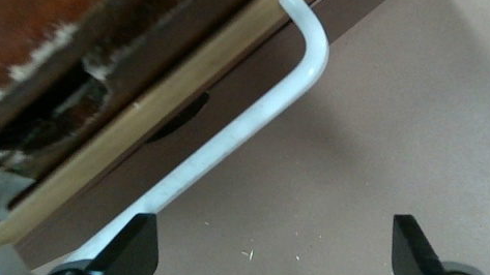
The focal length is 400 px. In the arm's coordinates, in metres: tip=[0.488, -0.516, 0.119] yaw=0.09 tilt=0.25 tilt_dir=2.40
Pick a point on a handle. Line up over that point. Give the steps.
Handle: pixel (265, 105)
Spot straight below the gripper: (316, 185)
Offset right in the picture ~ 0.004 m
Offset up in the picture ~ 0.052 m
Picture right, in the arm's axes = (cos(yaw), sin(yaw)) = (cos(0.09), sin(0.09)) = (0.996, 0.090)
Picture up, in the arm's axes = (-sin(yaw), cos(yaw)) = (-0.090, 0.996)
Move = offset right * picture right + offset up * picture up = 0.004 * (0.996, 0.090) + 0.052 * (-0.090, 0.996) = (-0.001, 0.052) m
New position = tip + move = (0.488, -0.516) + (-0.001, 0.052) = (0.487, -0.464) m
Length of the move = sqrt((-0.001)**2 + 0.052**2) = 0.052 m
Lined up already (within 0.02 m)? 0.052 >= 0.02, so no
